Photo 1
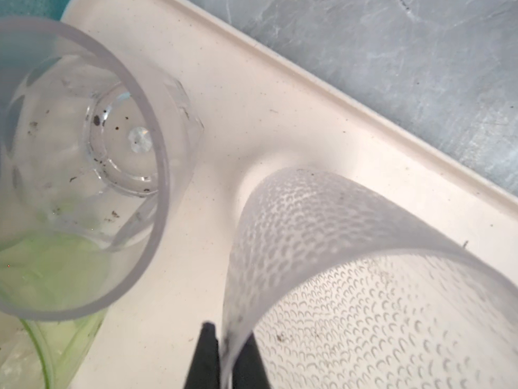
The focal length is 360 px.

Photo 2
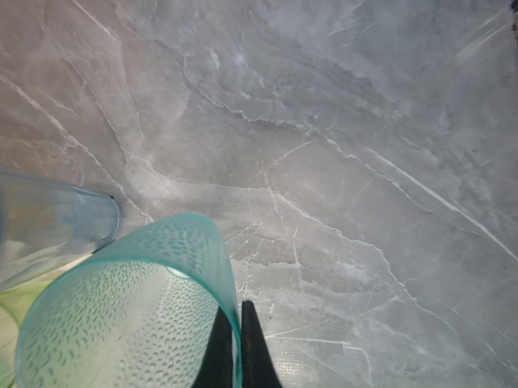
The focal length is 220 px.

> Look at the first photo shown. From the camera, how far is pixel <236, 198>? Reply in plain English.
It's roughly 7.4 inches from the lens.
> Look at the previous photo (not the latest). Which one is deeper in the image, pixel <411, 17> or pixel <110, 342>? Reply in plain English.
Pixel <110, 342>.
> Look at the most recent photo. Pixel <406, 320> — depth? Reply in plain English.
Maybe 10.4 inches.
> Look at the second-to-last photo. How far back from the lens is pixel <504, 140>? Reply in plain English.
Depth: 6.9 inches.
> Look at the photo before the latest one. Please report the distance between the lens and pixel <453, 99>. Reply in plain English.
6.8 inches from the camera.
